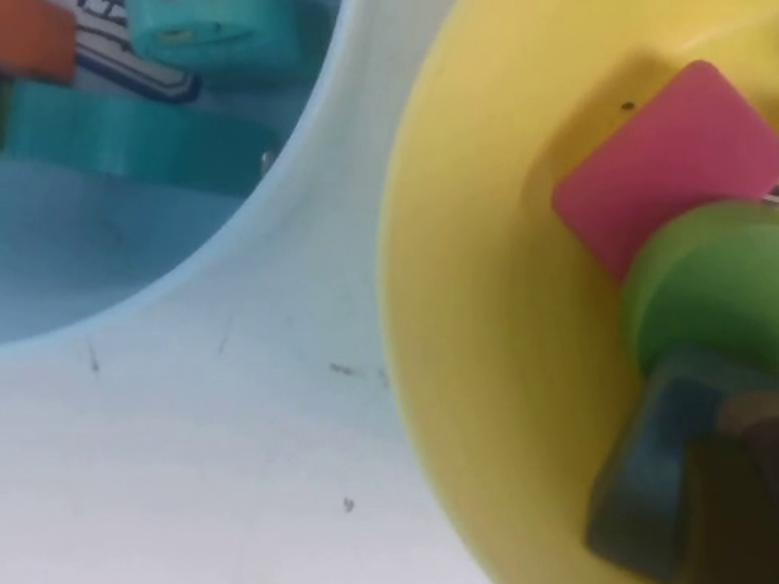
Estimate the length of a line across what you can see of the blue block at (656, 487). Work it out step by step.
Physical size ≈ 3.3 cm
Endpoints: (618, 564), (721, 359)
Apparent size = √((721 − 618)² + (564 − 359)²) = 229 px
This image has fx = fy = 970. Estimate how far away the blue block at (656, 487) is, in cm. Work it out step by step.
Depth = focal length × physical size / apparent size = 970 × 3.3 / 229 = 14.0 cm
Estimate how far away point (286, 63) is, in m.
0.162
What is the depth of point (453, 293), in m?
0.148
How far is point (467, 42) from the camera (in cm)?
13.1
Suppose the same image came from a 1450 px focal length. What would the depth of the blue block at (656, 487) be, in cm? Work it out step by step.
Depth = focal length × physical size / apparent size = 1450 × 3.3 / 229 = 20.9 cm
